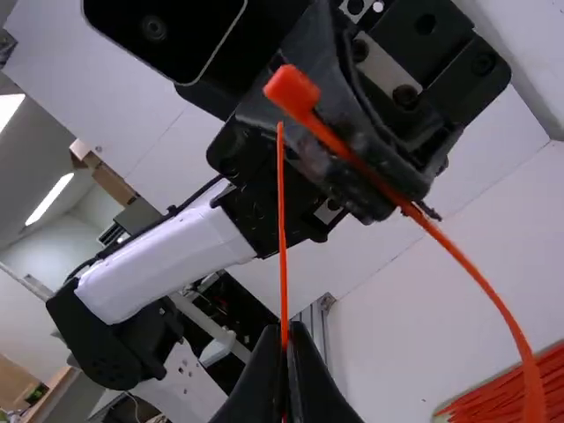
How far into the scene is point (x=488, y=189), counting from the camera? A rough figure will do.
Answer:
approx. 79 centimetres
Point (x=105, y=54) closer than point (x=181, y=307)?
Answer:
yes
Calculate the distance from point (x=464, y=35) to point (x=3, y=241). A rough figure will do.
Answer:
approx. 568 centimetres
